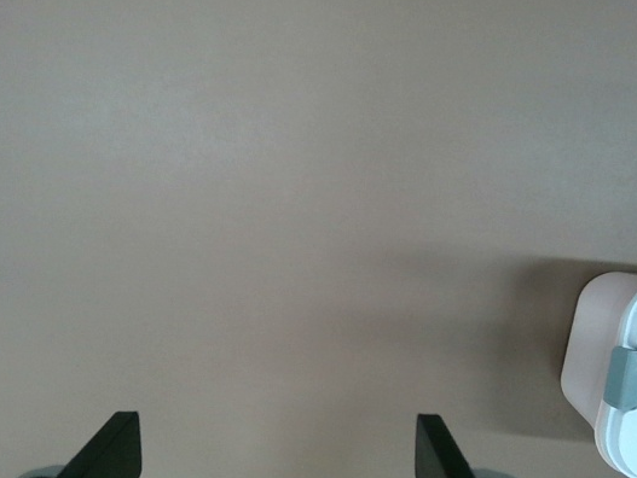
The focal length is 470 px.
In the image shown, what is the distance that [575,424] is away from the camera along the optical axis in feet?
2.166

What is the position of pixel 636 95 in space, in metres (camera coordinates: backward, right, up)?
(-0.611, 0.404, 0.182)

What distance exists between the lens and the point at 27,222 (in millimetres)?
622

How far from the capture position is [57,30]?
23.45 inches

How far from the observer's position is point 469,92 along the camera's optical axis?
1.998 ft

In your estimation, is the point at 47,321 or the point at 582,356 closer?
the point at 582,356

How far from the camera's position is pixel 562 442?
664 mm

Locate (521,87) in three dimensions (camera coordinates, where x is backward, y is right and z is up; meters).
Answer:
(-0.609, 0.258, 0.192)

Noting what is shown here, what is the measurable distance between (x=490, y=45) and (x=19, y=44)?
1.958ft

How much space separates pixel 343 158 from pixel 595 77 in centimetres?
33.3

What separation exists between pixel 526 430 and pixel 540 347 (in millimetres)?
126

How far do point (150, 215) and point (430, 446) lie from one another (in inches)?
22.23

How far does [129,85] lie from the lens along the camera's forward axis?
0.604 meters

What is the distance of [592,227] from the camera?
2.066ft

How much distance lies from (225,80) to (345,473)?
0.572 meters

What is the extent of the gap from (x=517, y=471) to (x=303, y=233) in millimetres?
467

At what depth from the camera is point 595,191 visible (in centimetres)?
62.4

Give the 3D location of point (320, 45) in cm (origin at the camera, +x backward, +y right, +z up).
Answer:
(-60.1, 0.3, 24.4)

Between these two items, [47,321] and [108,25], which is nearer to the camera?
[108,25]

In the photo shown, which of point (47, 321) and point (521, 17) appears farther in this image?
point (47, 321)

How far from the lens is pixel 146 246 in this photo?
62.7 centimetres
